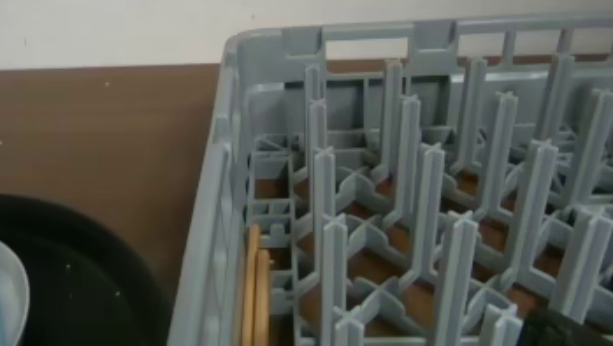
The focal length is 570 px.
> depth from camera for the surface at <483, 271>
Measure in centimetres. A rough figure will do. Number only.
34
> How far off is the surface at <382, 248> from whoever took this picture, in centimetres? A rough figure will do. Number only.
35
> From where this photo was taken, how far away is the surface at <269, 313>, in centimetres? A rough figure will do. Number only.
31
> Looking at this photo, what's the depth of the surface at <397, 194>, in centimetres? A rough figure will do. Number only.
37
